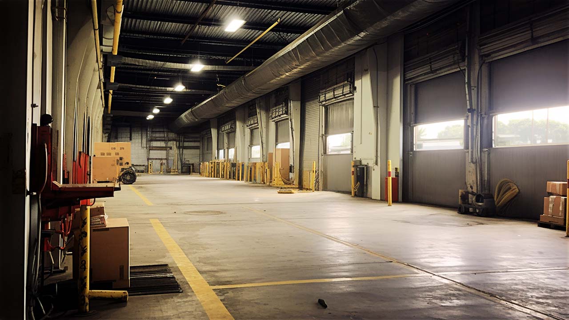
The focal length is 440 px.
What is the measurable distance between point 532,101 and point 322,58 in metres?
6.40

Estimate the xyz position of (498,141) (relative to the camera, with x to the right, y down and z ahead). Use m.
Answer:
(5.19, -0.45, 10.80)

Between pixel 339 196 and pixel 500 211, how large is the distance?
627cm

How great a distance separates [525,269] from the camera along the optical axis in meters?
5.19

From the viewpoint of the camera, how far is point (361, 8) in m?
11.0

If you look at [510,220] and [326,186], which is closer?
[510,220]

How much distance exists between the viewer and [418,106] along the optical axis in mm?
13711

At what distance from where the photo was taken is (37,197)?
341 centimetres

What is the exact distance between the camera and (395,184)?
14.0 meters

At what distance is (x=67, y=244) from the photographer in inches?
178

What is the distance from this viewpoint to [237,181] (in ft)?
95.3

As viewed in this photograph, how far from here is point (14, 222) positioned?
10.0ft

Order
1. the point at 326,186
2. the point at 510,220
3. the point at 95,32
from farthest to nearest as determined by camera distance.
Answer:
1. the point at 326,186
2. the point at 510,220
3. the point at 95,32

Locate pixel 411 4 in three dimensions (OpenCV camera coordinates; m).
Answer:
(2.81, -3.44, 9.82)

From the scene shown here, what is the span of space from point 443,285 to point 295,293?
1.53 metres

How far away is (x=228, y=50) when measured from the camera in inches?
790

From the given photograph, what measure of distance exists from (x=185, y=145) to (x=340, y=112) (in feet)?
109

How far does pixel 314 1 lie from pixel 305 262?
10.7 metres

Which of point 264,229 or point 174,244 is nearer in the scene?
point 174,244

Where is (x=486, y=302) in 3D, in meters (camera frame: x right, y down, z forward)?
(1.79, 1.26, 3.94)

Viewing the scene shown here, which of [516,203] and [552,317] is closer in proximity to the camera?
[552,317]

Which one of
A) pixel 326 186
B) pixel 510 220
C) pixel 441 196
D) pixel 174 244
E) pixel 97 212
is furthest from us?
pixel 326 186

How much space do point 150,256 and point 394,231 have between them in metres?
4.32
